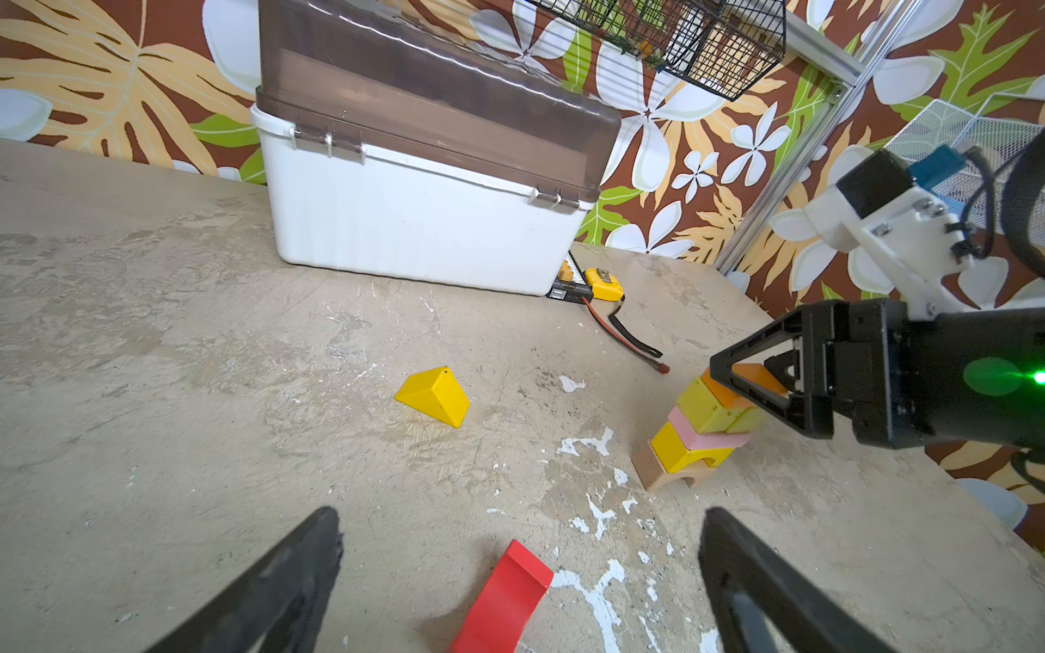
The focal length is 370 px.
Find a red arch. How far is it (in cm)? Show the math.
Position in the image: (504, 599)
Edges: (479, 594), (528, 621)
Size in the image = √((528 − 479)² + (621 − 594)²) = 56 px
Physical size ≈ 3.1 cm
Depth = focal length × physical size ÷ size in the image = 370 × 3.1 ÷ 56 = 20.5 cm
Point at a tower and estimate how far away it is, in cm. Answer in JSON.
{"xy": [698, 430], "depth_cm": 27.2}
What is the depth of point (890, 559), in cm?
35.0
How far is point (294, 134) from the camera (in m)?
0.287
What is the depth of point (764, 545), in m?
0.079
